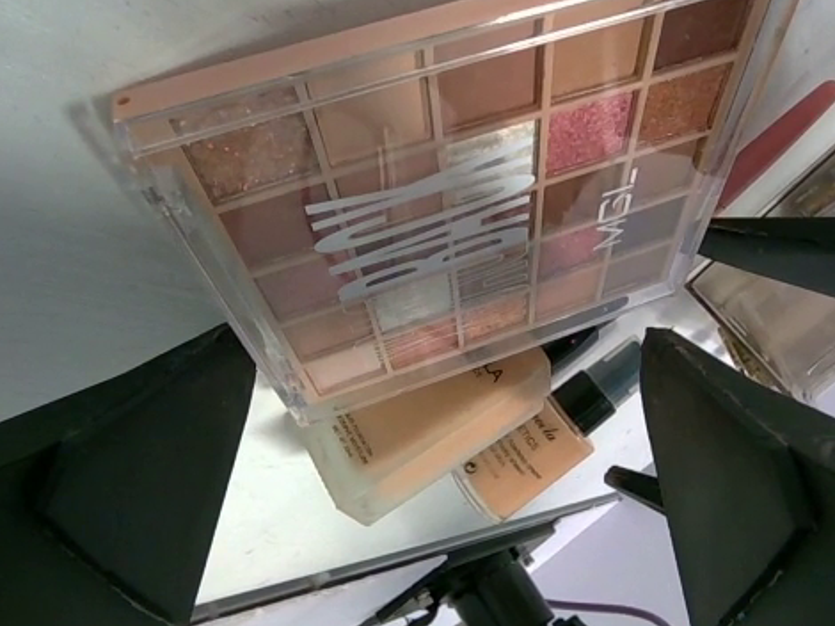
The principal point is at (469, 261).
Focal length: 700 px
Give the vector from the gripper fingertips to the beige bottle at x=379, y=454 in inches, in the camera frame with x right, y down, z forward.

(-0.7, 1.4, 1.4)

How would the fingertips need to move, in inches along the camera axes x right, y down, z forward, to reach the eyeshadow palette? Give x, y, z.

(-0.2, -1.1, -1.0)

